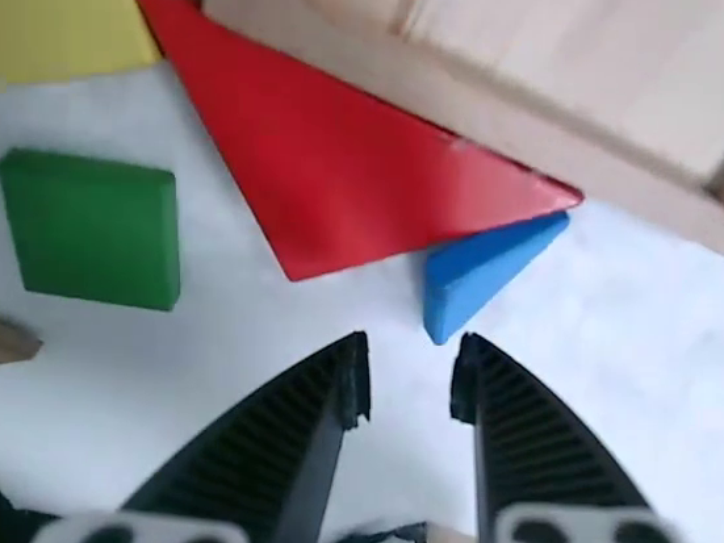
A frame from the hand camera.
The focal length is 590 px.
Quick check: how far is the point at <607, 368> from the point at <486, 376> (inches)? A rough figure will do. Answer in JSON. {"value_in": 3}
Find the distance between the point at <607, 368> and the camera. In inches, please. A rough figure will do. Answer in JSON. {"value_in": 6}
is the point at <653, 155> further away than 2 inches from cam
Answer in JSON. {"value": true}
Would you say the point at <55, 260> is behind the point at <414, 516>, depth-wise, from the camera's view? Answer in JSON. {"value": false}
